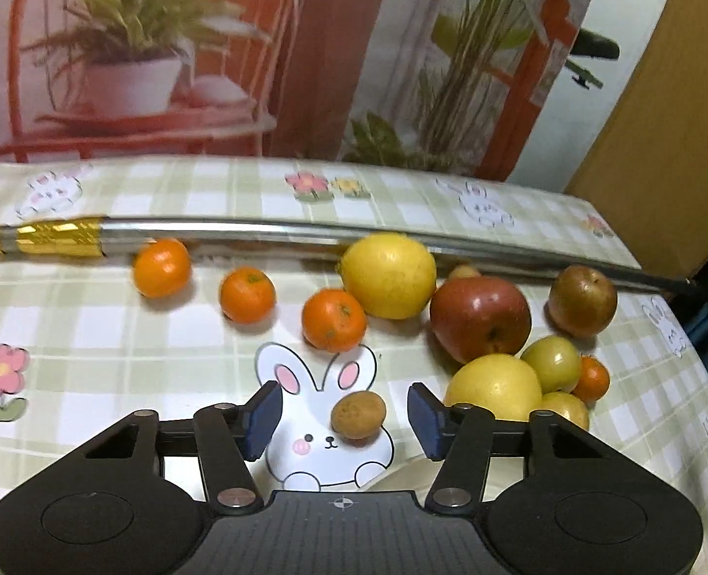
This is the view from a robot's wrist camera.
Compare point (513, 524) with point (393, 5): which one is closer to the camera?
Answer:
point (513, 524)
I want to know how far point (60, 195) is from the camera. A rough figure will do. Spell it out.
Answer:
two hundred forty-five millimetres
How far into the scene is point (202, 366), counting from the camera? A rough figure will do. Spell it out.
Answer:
one hundred eighty-nine millimetres
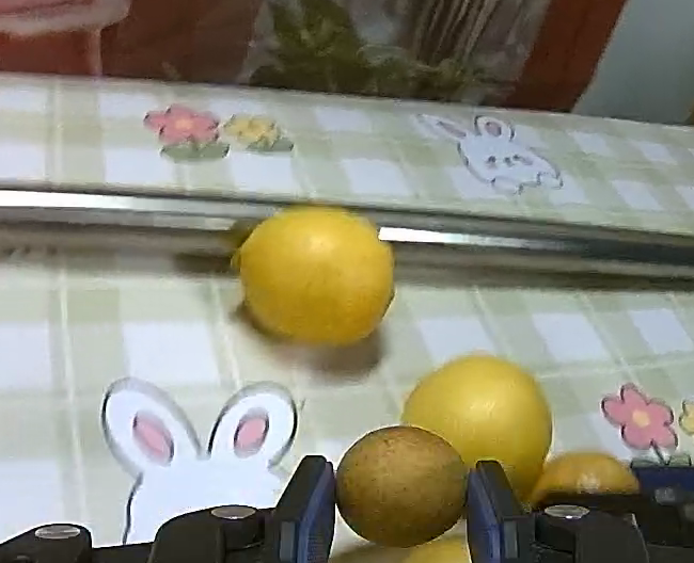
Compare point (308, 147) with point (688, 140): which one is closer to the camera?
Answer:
point (308, 147)
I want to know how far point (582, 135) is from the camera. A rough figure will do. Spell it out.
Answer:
five hundred sixty-one millimetres
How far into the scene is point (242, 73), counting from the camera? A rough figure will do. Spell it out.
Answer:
six hundred seventy-six millimetres
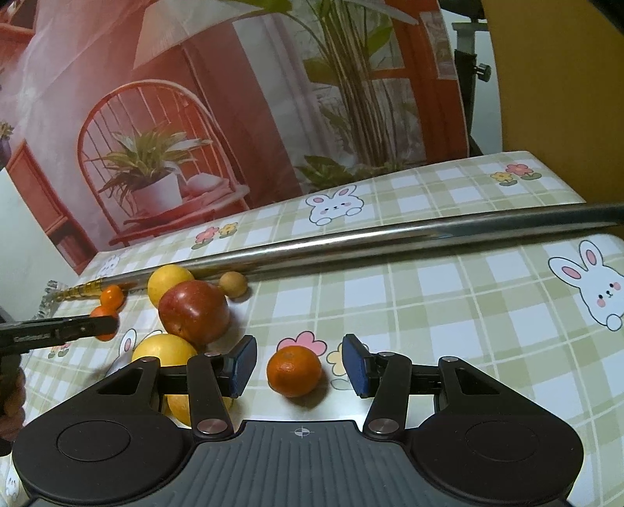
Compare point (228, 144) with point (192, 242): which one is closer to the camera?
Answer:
point (192, 242)
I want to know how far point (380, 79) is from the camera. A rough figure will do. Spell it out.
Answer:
four hundred thirty-five millimetres
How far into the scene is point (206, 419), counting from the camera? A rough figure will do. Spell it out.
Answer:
fifty-nine millimetres
